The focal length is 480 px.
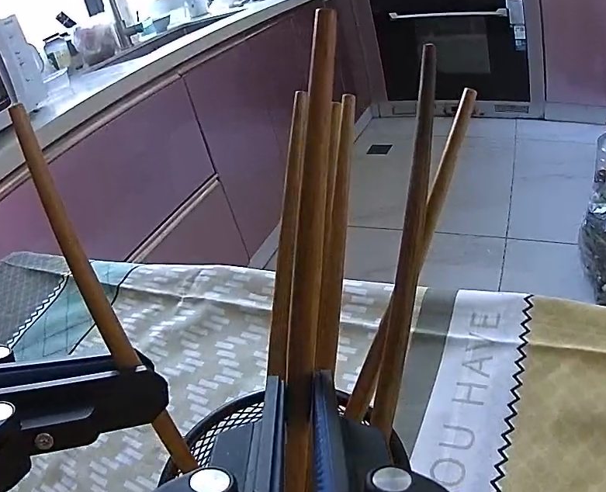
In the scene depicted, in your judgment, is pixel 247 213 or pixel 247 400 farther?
pixel 247 213

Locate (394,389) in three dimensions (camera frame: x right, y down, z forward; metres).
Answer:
(0.029, 0.045, 0.143)

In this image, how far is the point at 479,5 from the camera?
6.320 feet

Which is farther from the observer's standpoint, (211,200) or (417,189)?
(211,200)

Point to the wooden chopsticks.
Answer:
[315,232]

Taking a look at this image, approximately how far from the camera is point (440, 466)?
22.9 centimetres

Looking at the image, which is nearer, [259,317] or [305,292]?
[305,292]

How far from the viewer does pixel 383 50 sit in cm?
226.5

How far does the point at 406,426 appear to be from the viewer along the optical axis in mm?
256

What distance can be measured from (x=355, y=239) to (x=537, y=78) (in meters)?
1.277

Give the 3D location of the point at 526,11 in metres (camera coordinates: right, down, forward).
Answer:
(1.024, -1.091, 1.829)

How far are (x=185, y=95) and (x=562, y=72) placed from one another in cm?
177.6

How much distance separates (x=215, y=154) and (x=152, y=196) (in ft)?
0.934

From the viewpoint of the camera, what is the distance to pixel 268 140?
1.591 m

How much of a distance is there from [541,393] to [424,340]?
0.085 m

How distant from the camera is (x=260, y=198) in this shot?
1.557 meters

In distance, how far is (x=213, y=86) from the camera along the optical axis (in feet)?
4.235

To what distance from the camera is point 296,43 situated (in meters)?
1.741
